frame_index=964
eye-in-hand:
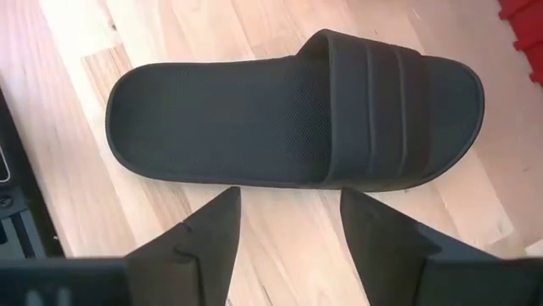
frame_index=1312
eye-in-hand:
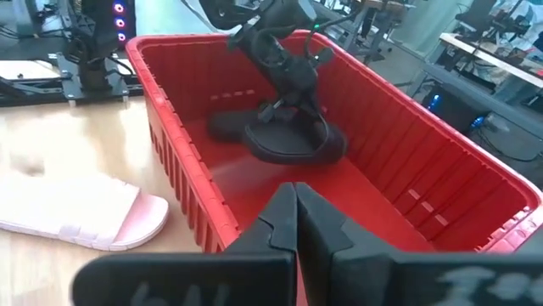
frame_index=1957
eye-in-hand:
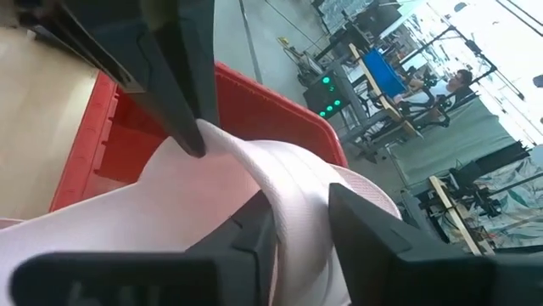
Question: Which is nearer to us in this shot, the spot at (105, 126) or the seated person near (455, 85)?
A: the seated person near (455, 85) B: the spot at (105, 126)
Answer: B

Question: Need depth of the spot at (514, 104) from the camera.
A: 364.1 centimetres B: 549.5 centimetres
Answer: A

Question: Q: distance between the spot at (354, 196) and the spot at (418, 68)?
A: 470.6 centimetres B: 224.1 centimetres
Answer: A

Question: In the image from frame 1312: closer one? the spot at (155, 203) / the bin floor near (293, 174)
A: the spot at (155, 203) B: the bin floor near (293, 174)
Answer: A

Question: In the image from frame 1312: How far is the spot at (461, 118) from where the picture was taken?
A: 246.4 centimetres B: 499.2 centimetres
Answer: A

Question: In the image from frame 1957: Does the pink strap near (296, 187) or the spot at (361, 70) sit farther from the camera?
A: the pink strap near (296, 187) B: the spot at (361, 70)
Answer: B

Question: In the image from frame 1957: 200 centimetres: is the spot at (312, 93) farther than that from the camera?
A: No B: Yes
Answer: B

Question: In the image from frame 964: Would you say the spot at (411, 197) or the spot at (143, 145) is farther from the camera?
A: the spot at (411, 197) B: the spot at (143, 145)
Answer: A

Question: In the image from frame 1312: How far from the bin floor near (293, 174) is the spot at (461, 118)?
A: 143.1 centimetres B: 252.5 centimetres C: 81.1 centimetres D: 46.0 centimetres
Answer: B

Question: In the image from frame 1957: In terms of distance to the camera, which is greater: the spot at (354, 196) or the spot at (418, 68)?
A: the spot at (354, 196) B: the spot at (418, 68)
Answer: B

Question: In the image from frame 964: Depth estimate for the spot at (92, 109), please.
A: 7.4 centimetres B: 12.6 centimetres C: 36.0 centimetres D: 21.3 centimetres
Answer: D

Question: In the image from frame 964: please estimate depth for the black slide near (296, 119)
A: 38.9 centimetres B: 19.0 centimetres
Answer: B

